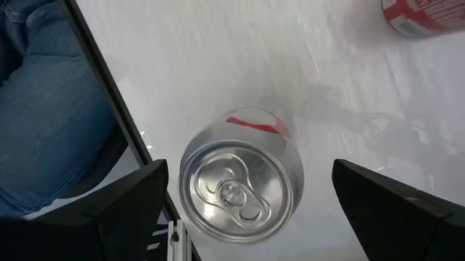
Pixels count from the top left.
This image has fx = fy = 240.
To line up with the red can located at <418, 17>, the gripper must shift right.
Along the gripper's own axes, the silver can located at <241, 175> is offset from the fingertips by 0.6 cm to the left, 0.3 cm down and 0.1 cm forward.
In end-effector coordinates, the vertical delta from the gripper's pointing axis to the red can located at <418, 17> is 7.1 cm up.
